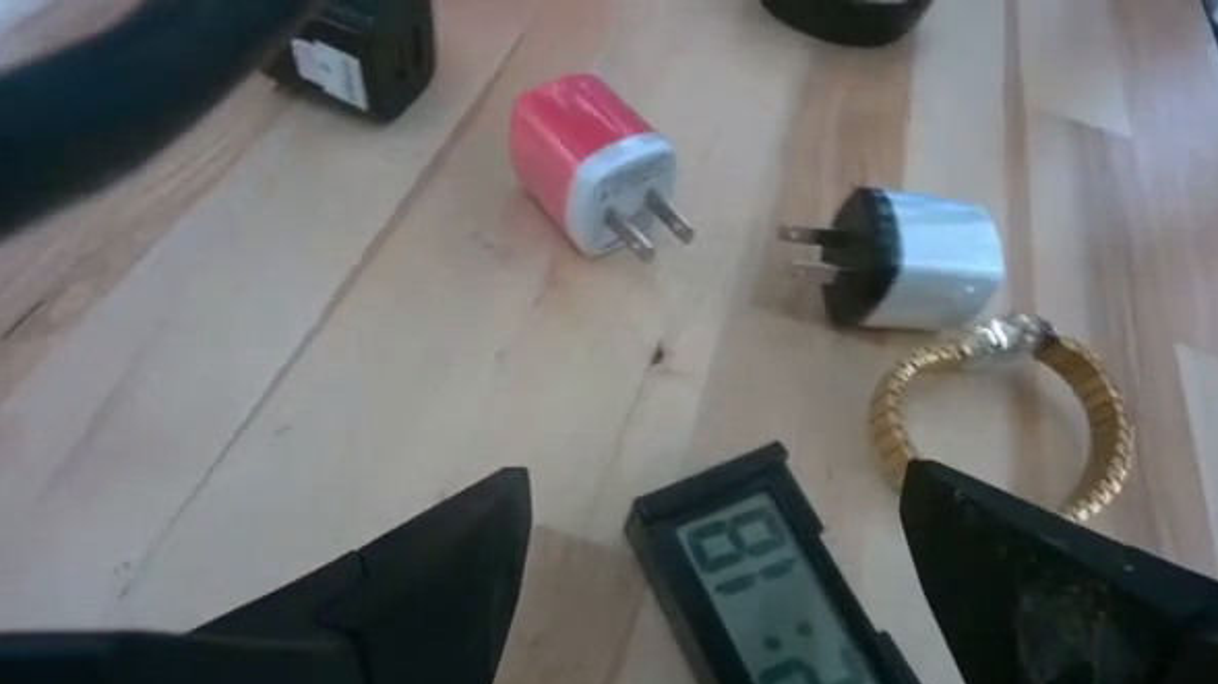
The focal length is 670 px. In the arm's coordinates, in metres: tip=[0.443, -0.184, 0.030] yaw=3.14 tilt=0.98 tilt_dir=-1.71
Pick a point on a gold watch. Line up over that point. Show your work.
Gold watch: pixel (1032, 403)
Where the gripper would land: (697, 543)
Gap right in the picture ≈ 0.094 m
Gap up in the picture ≈ 0.047 m
Picture right, in the arm's axes = (cos(yaw), sin(yaw)) = (cos(3.14), sin(3.14)) = (-1.000, 0.002)
Picture up, in the arm's axes = (-sin(yaw), cos(yaw)) = (-0.002, -1.000)
Move = gap right · picture right + gap up · picture up = 0.094 · (-1.000, 0.002) + 0.047 · (-0.002, -1.000) = (-0.094, -0.047) m
Goal = tip + move = (0.443, -0.184) + (-0.094, -0.047) = (0.349, -0.231) m
Distance to move = √((-0.094)² + (-0.047)²) = 0.105 m
Lined up already (within 0.02 m)? 0.105 ≥ 0.02, so no
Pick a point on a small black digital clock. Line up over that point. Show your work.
Small black digital clock: pixel (795, 618)
Where the gripper would land: (697, 543)
Gap right in the picture ≈ 0.019 m
Gap up in the picture ≈ -0.013 m
Picture right, in the arm's axes = (cos(yaw), sin(yaw)) = (cos(3.14), sin(3.14)) = (-1.000, 0.002)
Picture up, in the arm's axes = (-sin(yaw), cos(yaw)) = (-0.002, -1.000)
Move = gap right · picture right + gap up · picture up = 0.019 · (-1.000, 0.002) + (-0.013) · (-0.002, -1.000) = (-0.019, 0.013) m
Goal = tip + move = (0.443, -0.184) + (-0.019, 0.013) = (0.424, -0.171) m
Distance to move = √((-0.019)² + 0.013²) = 0.023 m
Lined up already (within 0.02 m)? 0.023 ≥ 0.02, so no
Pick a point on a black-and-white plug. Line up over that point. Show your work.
Black-and-white plug: pixel (906, 261)
Where the gripper would land: (697, 543)
Gap right in the picture ≈ 0.049 m
Gap up in the picture ≈ 0.066 m
Picture right, in the arm's axes = (cos(yaw), sin(yaw)) = (cos(3.14), sin(3.14)) = (-1.000, 0.002)
Picture up, in the arm's axes = (-sin(yaw), cos(yaw)) = (-0.002, -1.000)
Move = gap right · picture right + gap up · picture up = 0.049 · (-1.000, 0.002) + 0.066 · (-0.002, -1.000) = (-0.049, -0.066) m
Goal = tip + move = (0.443, -0.184) + (-0.049, -0.066) = (0.394, -0.250) m
Distance to move = √((-0.049)² + (-0.066)²) = 0.082 m
Lined up already (within 0.02 m)? 0.082 ≥ 0.02, so no
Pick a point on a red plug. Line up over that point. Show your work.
Red plug: pixel (588, 168)
Where the gripper would land: (697, 543)
Gap right in the picture ≈ -0.027 m
Gap up in the picture ≈ 0.081 m
Picture right, in the arm's axes = (cos(yaw), sin(yaw)) = (cos(3.14), sin(3.14)) = (-1.000, 0.002)
Picture up, in the arm's axes = (-sin(yaw), cos(yaw)) = (-0.002, -1.000)
Move = gap right · picture right + gap up · picture up = -0.027 · (-1.000, 0.002) + 0.081 · (-0.002, -1.000) = (0.027, -0.081) m
Goal = tip + move = (0.443, -0.184) + (0.027, -0.081) = (0.470, -0.265) m
Distance to move = √(0.027² + (-0.081)²) = 0.085 m
Lined up already (within 0.02 m)? 0.085 ≥ 0.02, so no
